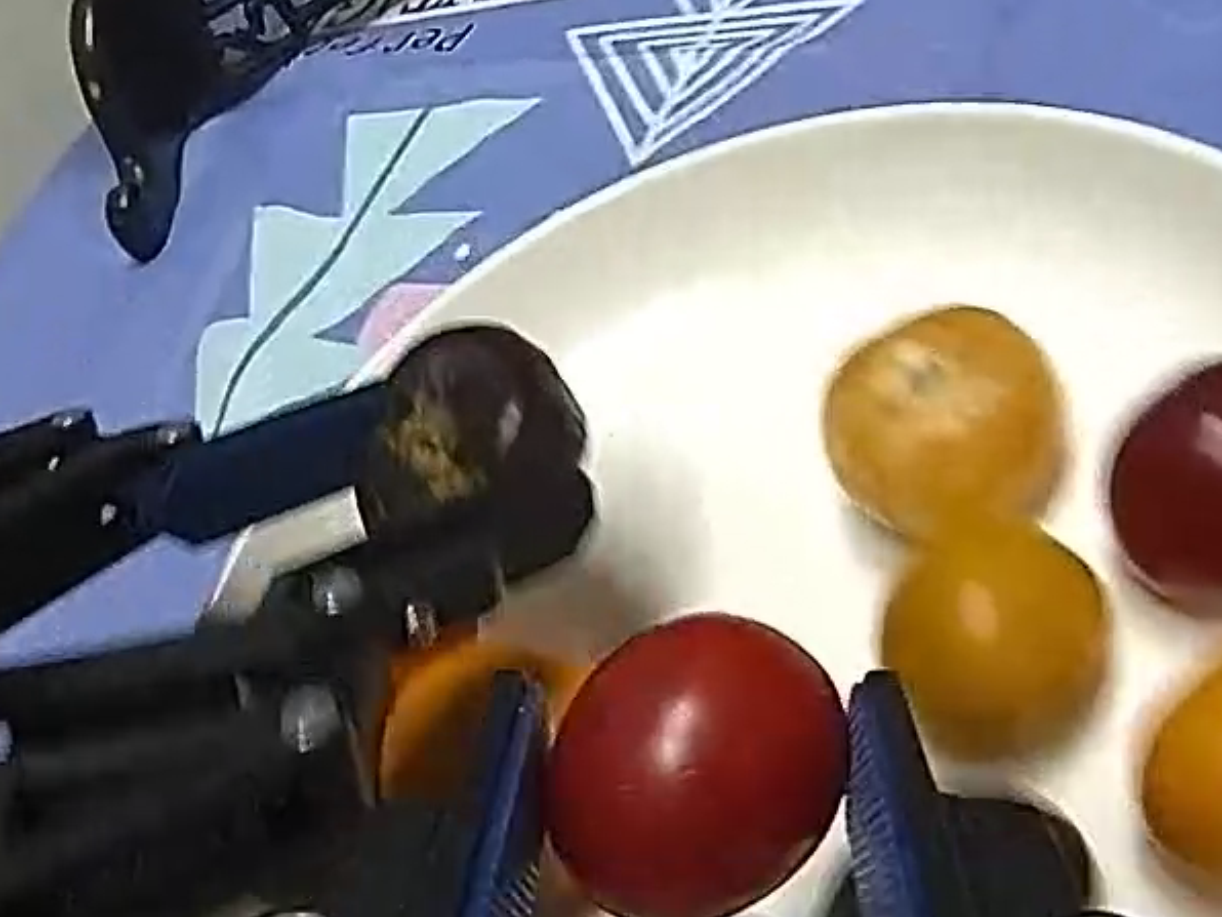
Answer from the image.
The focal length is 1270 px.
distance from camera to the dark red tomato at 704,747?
Depth: 11.4 cm.
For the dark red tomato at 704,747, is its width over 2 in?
no
